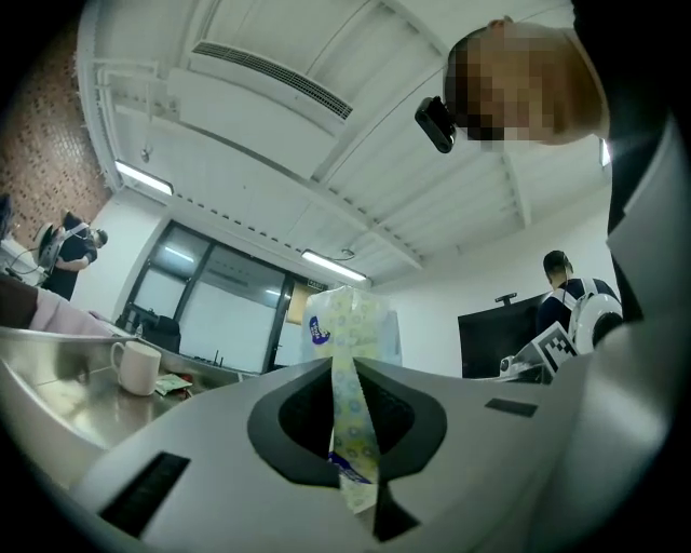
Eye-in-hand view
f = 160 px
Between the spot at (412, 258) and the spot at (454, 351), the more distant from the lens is the spot at (412, 258).
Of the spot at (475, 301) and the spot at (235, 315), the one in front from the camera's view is the spot at (475, 301).
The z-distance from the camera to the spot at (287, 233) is 2.88 meters.
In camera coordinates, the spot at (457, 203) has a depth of 1.83 meters.
